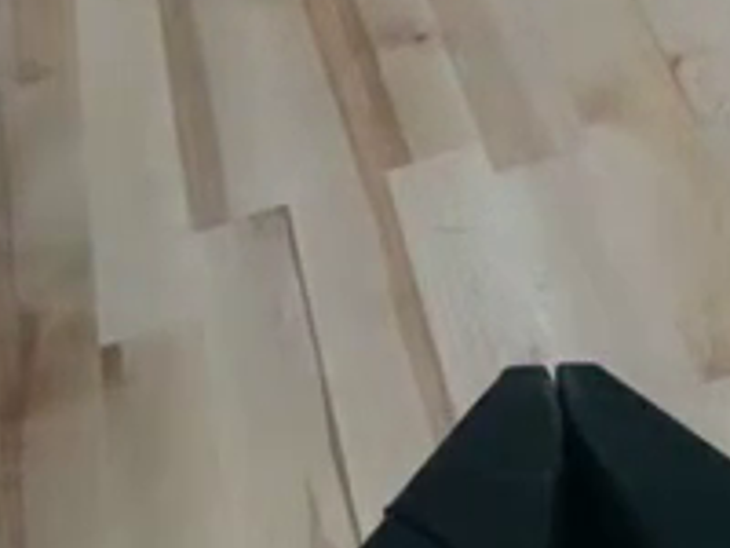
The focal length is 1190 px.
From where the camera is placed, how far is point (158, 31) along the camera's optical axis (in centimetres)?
59.9

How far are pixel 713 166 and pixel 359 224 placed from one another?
0.484 feet

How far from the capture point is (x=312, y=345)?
467 mm

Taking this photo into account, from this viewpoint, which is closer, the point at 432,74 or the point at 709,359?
the point at 709,359

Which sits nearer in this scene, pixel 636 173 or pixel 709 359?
pixel 709 359

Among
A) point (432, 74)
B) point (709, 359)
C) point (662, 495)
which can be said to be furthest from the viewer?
point (432, 74)

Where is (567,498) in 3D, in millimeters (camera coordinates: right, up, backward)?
(15, -16, -86)

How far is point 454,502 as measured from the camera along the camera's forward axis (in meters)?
0.077

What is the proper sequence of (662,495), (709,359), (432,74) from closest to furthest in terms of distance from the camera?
(662,495) → (709,359) → (432,74)

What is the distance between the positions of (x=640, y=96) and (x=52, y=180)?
269mm

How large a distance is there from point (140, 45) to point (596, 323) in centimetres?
28.4

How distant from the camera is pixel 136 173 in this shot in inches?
21.40

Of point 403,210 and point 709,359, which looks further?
point 403,210

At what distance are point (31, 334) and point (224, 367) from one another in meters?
0.091

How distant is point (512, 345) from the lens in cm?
44.5

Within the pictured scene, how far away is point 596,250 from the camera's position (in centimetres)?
46.1

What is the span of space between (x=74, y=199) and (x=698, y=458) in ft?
1.596

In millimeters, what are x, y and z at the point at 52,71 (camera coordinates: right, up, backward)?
(-155, 102, -598)

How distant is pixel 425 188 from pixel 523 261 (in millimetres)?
60

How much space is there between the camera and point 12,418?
48.0cm

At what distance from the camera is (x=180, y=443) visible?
17.91 inches

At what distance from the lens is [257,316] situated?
1.581 ft

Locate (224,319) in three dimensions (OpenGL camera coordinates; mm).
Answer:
(-56, -18, -484)
